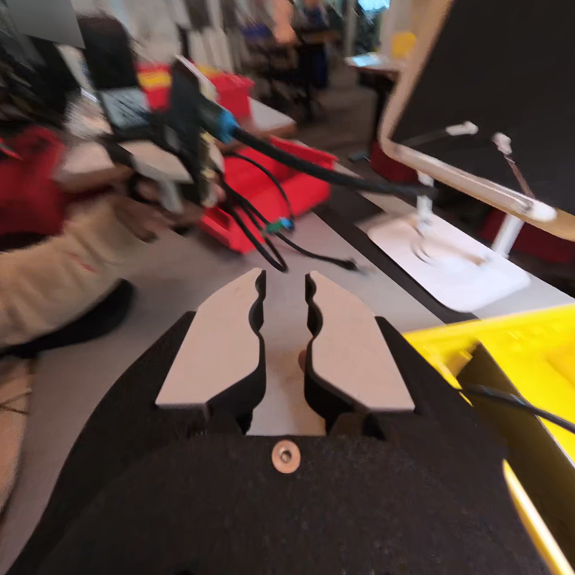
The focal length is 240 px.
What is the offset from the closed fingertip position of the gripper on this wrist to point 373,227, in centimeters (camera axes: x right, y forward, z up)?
(18.5, 37.2, 12.1)

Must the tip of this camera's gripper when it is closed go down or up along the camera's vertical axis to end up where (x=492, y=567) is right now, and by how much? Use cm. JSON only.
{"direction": "down", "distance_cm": 5.2}

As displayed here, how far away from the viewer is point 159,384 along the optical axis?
0.219 feet

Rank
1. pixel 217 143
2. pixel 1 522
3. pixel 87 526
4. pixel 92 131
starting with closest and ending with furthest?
pixel 87 526, pixel 1 522, pixel 217 143, pixel 92 131

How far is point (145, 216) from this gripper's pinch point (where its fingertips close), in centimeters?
23.8

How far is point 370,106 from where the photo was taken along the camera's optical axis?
353.6 centimetres

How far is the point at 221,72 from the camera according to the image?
1020mm

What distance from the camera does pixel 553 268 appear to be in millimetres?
1308

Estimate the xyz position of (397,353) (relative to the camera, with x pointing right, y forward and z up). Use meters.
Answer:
(0.036, 0.079, -0.021)

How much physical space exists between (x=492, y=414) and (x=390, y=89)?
7.076 feet

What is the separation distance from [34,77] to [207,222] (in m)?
3.00

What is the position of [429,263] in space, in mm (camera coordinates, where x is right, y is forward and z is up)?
(251, 428, 42)

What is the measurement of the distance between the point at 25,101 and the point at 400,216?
4702 mm

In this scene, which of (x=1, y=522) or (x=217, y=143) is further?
(x=217, y=143)

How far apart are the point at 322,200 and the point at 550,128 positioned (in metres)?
0.39

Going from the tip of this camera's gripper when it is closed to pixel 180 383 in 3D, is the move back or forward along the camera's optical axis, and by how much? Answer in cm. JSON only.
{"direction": "back", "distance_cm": 7.7}

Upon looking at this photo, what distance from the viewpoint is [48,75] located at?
2.03 metres

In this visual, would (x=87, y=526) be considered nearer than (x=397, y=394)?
Yes

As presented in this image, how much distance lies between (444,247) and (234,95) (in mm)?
870

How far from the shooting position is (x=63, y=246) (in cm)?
32.0

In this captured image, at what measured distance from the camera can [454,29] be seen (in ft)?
1.00

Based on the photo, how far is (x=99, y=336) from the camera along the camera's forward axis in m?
0.38

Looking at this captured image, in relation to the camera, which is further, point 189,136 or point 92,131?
point 92,131

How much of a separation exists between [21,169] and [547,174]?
1.50 m

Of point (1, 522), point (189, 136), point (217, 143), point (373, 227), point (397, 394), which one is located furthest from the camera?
point (217, 143)

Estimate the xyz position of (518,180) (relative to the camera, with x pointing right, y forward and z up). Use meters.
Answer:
(0.257, 0.268, 0.119)

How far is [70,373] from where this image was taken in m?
0.35
